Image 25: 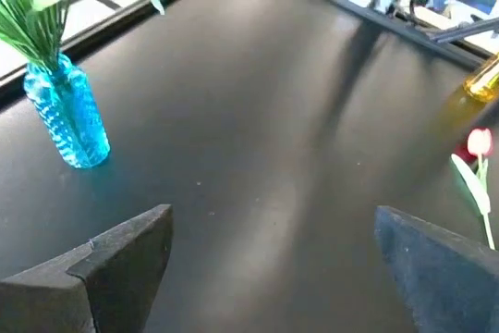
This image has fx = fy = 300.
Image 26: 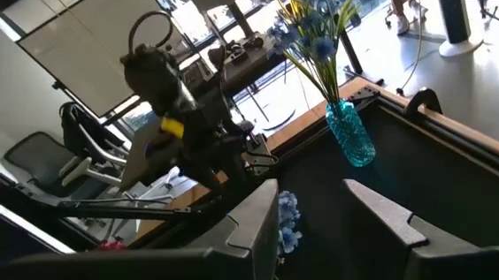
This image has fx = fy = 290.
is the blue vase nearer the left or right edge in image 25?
left
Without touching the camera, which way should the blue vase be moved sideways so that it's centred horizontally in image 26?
left
